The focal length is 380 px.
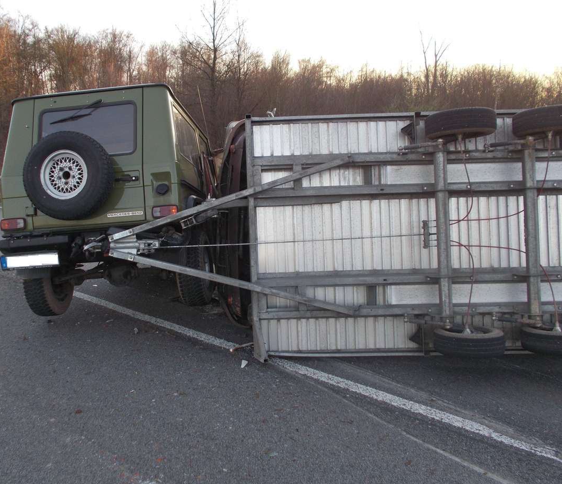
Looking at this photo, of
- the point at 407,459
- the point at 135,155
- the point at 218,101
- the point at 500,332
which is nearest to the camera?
the point at 407,459

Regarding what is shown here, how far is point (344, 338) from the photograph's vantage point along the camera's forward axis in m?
3.63

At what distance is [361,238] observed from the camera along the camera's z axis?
360cm

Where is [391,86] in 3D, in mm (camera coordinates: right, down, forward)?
(4444, -6265, 15139)

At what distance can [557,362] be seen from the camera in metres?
3.48

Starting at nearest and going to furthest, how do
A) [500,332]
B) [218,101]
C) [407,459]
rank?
1. [407,459]
2. [500,332]
3. [218,101]

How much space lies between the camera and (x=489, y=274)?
346 centimetres

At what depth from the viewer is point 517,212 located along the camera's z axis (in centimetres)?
350

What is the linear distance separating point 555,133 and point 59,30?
2966cm

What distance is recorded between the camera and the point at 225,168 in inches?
198

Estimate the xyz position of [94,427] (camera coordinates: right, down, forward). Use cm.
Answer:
(-128, 127, 267)

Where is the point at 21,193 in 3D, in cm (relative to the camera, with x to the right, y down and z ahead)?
(-258, -48, 385)

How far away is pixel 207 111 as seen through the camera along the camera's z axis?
13.7m

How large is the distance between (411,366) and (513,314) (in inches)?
41.4

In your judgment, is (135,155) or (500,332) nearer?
(500,332)

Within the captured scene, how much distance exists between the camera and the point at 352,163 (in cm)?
353

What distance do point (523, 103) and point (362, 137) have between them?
1288 centimetres

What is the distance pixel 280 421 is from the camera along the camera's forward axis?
2.70 m

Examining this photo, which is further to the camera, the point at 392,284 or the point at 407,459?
the point at 392,284

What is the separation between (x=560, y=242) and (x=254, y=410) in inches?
123

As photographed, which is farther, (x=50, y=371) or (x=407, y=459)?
(x=50, y=371)

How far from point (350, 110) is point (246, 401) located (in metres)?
13.9

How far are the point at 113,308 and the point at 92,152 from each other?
2.40m
